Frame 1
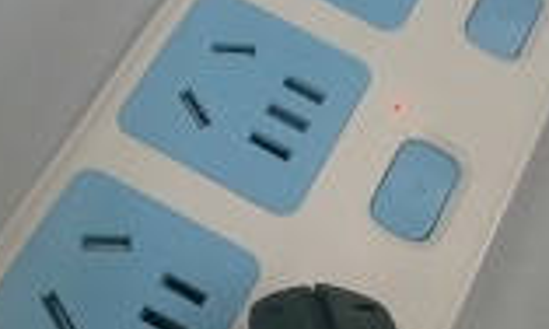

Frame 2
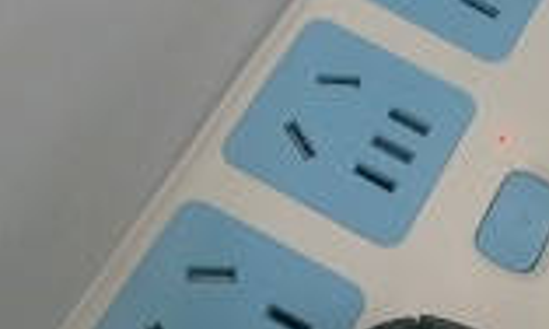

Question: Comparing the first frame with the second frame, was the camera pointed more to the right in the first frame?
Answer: yes

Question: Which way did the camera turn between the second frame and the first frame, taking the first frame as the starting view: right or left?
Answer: left

